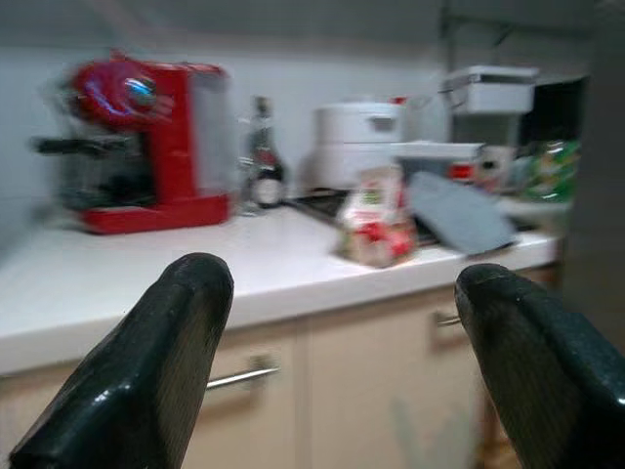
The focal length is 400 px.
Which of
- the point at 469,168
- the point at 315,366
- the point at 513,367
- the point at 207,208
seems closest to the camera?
the point at 513,367

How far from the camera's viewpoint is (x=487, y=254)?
0.532 m

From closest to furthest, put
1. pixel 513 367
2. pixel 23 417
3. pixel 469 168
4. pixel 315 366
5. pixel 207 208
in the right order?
pixel 513 367, pixel 23 417, pixel 315 366, pixel 207 208, pixel 469 168

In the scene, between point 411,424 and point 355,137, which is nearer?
point 411,424

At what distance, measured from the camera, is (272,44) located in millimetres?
904

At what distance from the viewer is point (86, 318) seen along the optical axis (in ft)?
1.159

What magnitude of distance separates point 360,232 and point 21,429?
38.2 centimetres

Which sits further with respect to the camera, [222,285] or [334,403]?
[334,403]

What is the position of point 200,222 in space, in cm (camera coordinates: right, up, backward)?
(-20.8, 2.1, -72.4)

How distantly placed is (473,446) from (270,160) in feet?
2.134

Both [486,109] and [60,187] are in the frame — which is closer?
[60,187]

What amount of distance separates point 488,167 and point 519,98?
0.299 meters

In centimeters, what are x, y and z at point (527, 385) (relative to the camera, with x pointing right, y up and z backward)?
(3.8, -2.7, -7.1)

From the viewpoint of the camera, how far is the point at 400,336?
51.8 cm

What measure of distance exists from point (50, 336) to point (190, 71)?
47.7cm

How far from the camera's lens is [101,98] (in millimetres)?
611

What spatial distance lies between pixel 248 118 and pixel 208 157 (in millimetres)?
248

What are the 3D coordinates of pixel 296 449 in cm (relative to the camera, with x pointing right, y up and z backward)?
(-2.3, -26.9, -49.4)

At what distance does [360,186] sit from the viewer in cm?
51.0

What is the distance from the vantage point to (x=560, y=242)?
0.578 metres

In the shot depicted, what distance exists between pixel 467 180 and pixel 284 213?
0.436 meters

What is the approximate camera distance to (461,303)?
4.02 inches

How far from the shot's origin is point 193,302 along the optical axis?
7.6 cm
